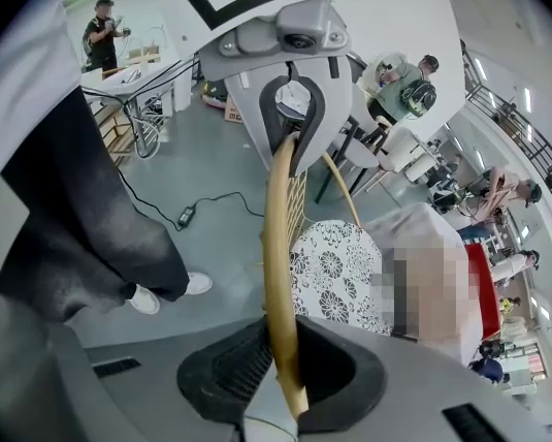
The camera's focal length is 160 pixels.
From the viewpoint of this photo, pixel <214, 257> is 79.4 centimeters away.
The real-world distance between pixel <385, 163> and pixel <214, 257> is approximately 154.3 centimeters.
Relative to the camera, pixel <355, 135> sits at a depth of 116.7 centimeters.
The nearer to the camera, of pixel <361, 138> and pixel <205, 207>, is pixel <205, 207>.
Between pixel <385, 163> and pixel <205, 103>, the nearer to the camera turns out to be pixel <385, 163>.
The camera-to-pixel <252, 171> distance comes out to 116.6 centimeters.
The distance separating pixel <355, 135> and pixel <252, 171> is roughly 92.1 centimeters.
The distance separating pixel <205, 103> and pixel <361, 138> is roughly 165.8 centimeters.
